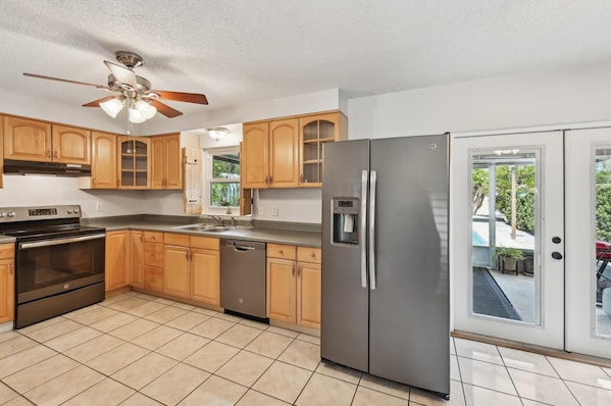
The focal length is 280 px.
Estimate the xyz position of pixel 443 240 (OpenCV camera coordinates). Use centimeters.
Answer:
(91, 24, 182)

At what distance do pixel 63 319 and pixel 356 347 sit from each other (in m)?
3.09

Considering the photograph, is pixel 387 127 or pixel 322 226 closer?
pixel 322 226

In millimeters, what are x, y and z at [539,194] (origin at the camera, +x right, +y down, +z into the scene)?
(2074, -78, 2414)

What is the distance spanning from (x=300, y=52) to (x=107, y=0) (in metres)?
1.20

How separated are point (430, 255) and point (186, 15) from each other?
7.10 feet

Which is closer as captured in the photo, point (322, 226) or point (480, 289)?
point (322, 226)

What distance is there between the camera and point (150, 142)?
4.08m

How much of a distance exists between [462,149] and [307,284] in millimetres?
1976

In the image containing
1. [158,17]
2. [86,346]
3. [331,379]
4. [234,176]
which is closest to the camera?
[158,17]

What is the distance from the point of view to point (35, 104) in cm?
322

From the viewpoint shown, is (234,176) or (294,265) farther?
(234,176)

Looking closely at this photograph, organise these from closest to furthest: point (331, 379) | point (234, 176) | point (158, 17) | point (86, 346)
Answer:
point (158, 17) < point (331, 379) < point (86, 346) < point (234, 176)

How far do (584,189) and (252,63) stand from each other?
9.70 feet

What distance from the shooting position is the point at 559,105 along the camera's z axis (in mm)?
2295

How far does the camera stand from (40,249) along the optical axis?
297 cm

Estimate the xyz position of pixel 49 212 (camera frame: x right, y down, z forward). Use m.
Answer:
(-3.16, 0.12, 3.53)

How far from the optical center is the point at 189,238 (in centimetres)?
333

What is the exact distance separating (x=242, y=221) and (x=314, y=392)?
225 centimetres

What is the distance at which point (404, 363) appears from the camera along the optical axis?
1.93 m

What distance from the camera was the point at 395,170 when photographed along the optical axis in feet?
6.36

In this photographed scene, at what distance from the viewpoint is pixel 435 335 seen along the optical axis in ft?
6.04

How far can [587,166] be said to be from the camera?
2241mm
